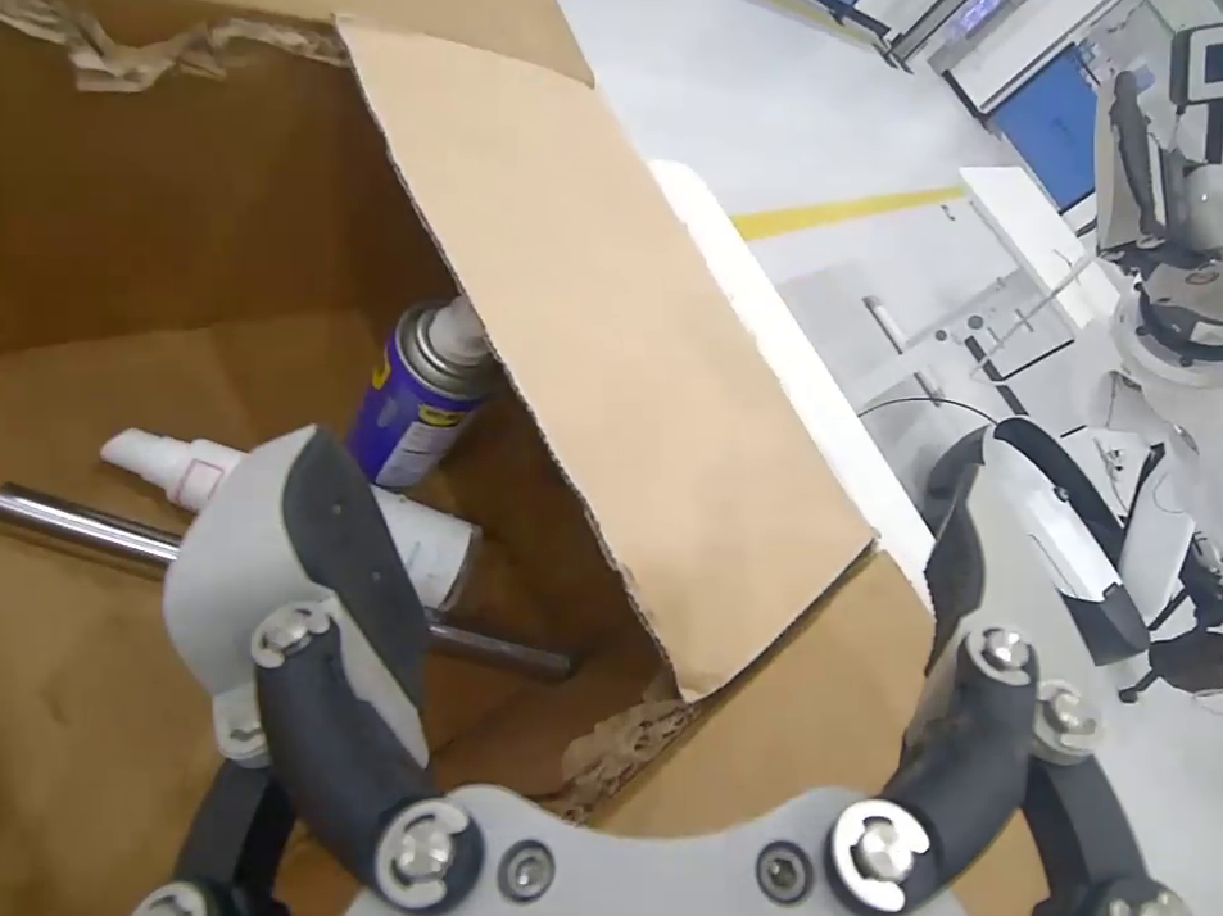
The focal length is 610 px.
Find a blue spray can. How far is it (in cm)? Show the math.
Pixel: (434, 376)
Edges: (376, 369), (471, 416)
Size in the image = √((471 − 376)² + (416 − 369)²) = 106 px
Actual size ≈ 4.1 cm
Depth = focal length × actual size ÷ size in the image = 610 × 4.1 ÷ 106 = 23.6 cm
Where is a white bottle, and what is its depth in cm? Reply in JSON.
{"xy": [434, 545], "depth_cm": 26.2}
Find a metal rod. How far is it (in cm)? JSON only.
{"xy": [63, 522], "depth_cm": 20.9}
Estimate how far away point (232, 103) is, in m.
0.191
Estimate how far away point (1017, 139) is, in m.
5.989
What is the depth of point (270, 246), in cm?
25.7
